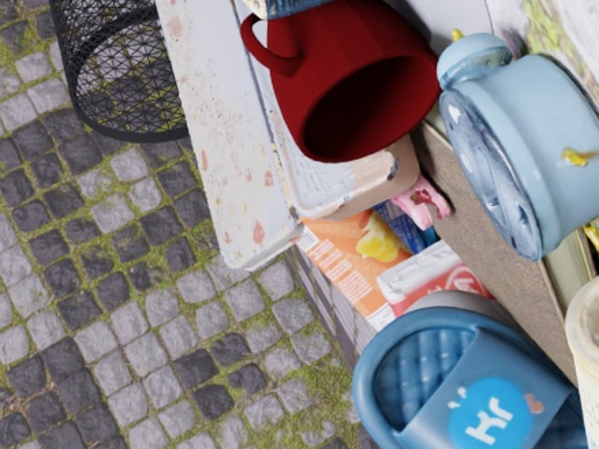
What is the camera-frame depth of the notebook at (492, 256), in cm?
75.5
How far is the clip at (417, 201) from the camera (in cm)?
75.5
